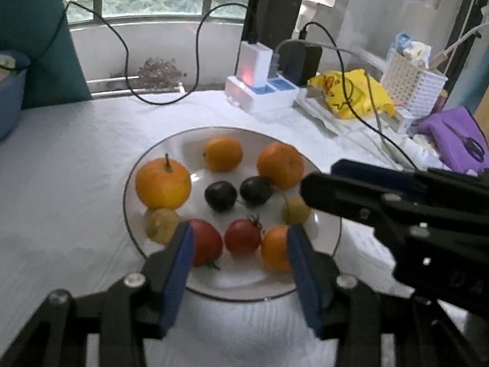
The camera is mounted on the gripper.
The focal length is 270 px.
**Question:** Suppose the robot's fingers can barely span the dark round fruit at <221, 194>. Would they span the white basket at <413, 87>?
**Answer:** No.

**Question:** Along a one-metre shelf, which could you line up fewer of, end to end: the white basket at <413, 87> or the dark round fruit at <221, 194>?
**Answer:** The white basket.

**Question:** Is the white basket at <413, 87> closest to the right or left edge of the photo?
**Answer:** Right.

